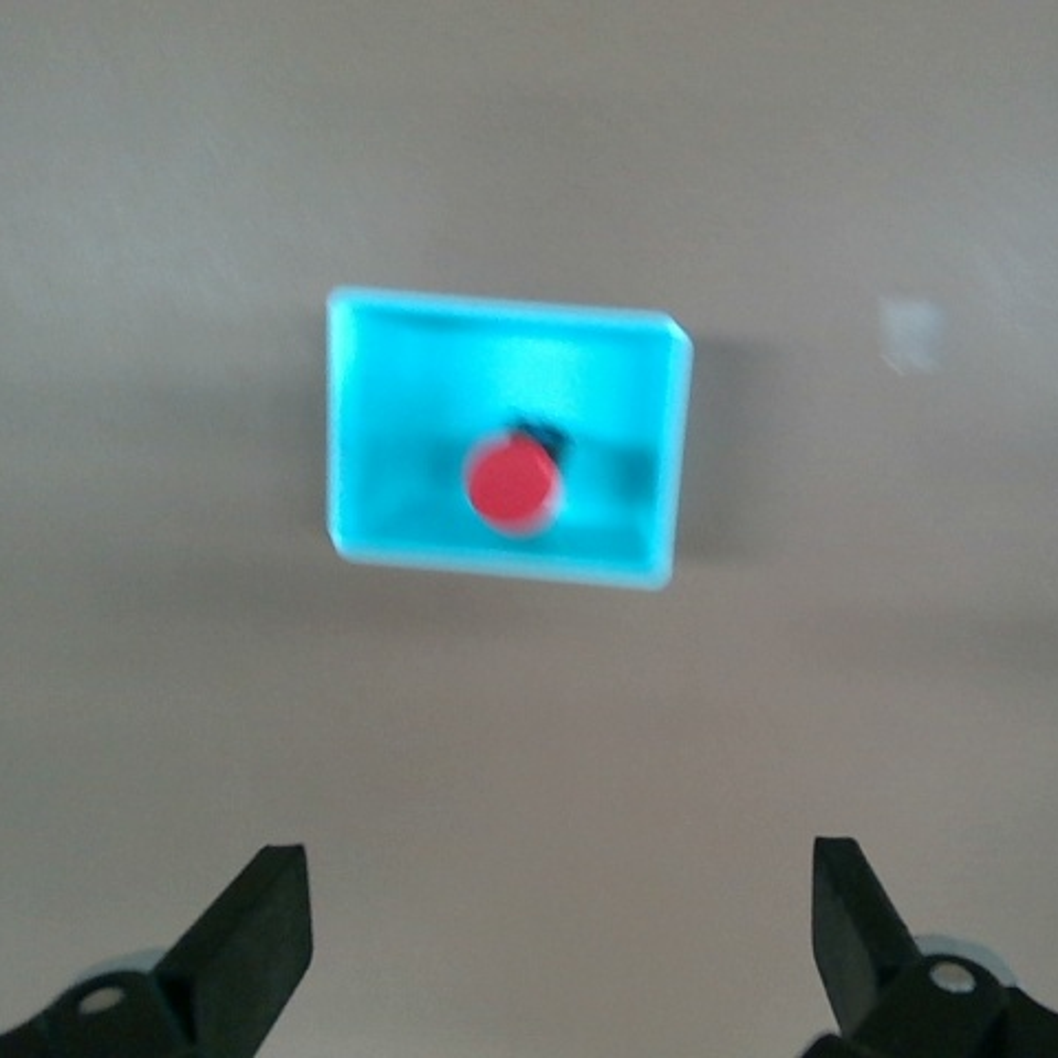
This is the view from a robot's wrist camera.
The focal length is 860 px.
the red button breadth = 1.5 inches
